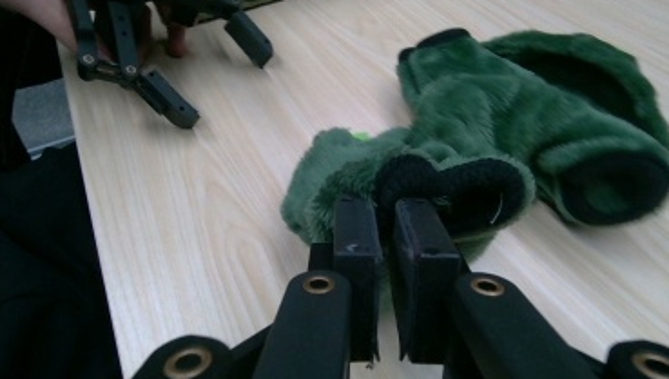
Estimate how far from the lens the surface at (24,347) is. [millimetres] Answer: It's about 246 mm away.
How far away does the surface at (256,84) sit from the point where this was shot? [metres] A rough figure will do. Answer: Approximately 0.31 m.
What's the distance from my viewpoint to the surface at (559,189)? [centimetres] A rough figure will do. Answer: Its depth is about 20 cm.
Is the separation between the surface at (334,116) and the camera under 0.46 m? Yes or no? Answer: yes
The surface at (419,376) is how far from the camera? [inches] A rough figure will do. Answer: 7 in or so.
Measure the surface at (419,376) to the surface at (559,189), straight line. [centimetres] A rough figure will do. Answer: It comes to 11 cm.
